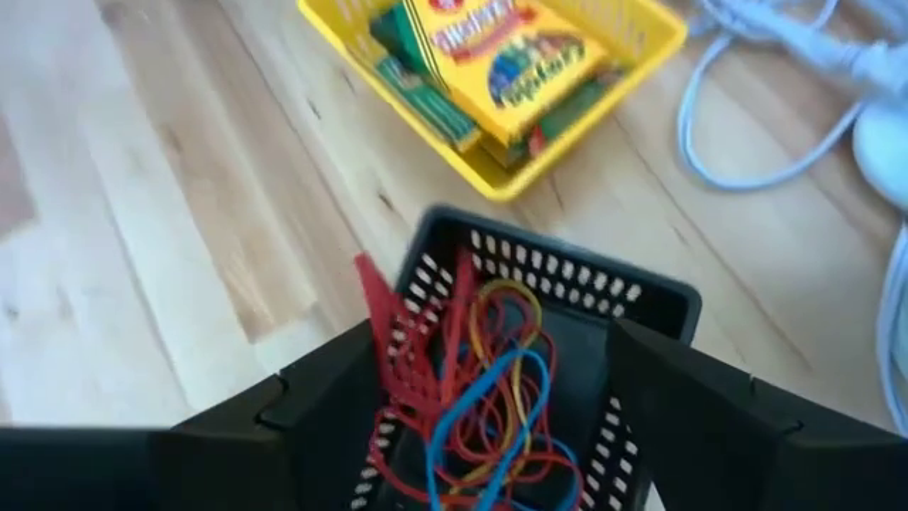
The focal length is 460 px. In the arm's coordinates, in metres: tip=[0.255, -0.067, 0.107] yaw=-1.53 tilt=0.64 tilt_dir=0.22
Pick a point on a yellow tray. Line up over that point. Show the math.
Yellow tray: at (641, 30)
Where the gripper would land: (507, 361)
Gap right in the picture ≈ 0.065 m
Gap up in the picture ≈ 0.146 m
Picture right, in the arm's axes = (cos(yaw), sin(yaw)) = (cos(-1.53), sin(-1.53)) = (0.041, -0.999)
Picture up, in the arm's axes = (-sin(yaw), cos(yaw)) = (0.999, 0.041)
Move = gap right × picture right + gap up × picture up = 0.065 × (0.041, -0.999) + 0.146 × (0.999, 0.041) = (0.149, -0.059) m
New position = tip + move = (0.255, -0.067) + (0.149, -0.059) = (0.404, -0.126) m
Length of the move = √(0.149² + (-0.059)²) = 0.160 m
Lined up before moving (within 0.02 m)? 0.160 ≥ 0.02, so no
